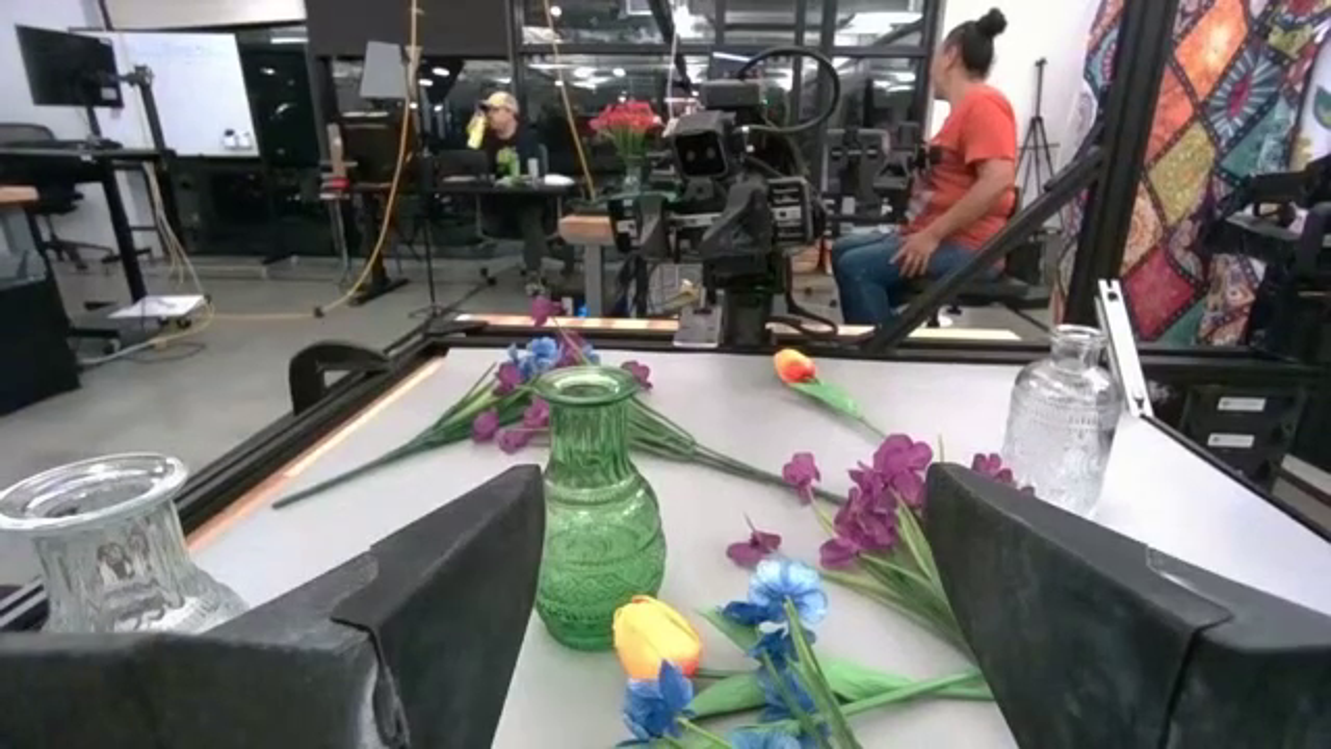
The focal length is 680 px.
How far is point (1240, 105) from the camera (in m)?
2.38
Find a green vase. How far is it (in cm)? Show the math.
Location: (604, 562)
Opposite edges: (599, 366), (601, 647)
Apparent size = √((601 - 599)² + (647 - 366)²) = 281 px
True size ≈ 13.6 cm
Distance from the camera = focal length · true size / apparent size = 680 · 13.6 / 281 = 32.9 cm
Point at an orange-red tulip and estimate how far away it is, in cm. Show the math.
Location: (658, 637)
Opposite edges: (614, 637), (697, 637)
Apparent size = 697 - 614 = 83 px
True size ≈ 3.8 cm
Distance from the camera = focal length · true size / apparent size = 680 · 3.8 / 83 = 31.1 cm
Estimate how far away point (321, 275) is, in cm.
459.9
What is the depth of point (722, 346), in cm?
77.5
